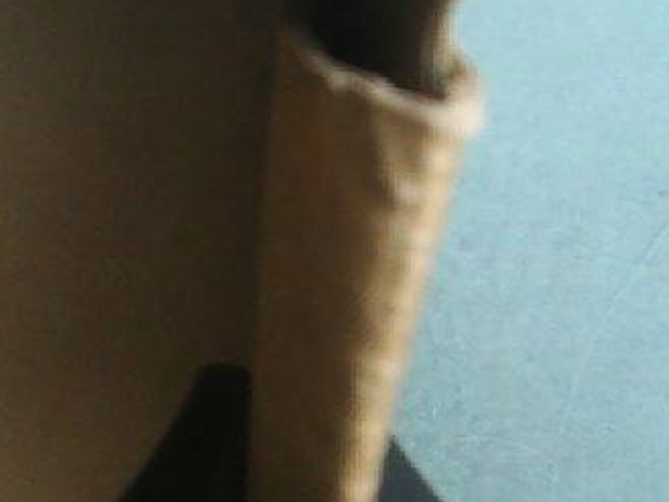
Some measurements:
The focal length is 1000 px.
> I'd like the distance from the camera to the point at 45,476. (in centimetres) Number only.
17.4
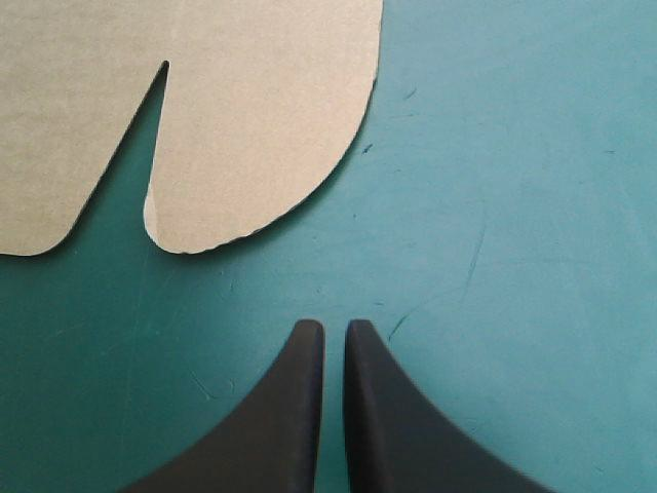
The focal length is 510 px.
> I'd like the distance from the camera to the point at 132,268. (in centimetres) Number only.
21.5
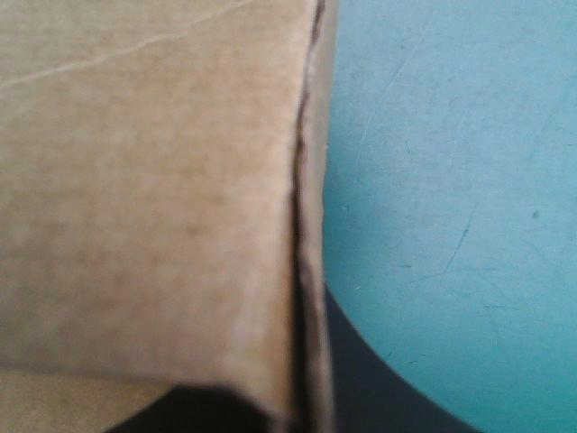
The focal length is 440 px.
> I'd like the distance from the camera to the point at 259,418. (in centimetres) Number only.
6.2
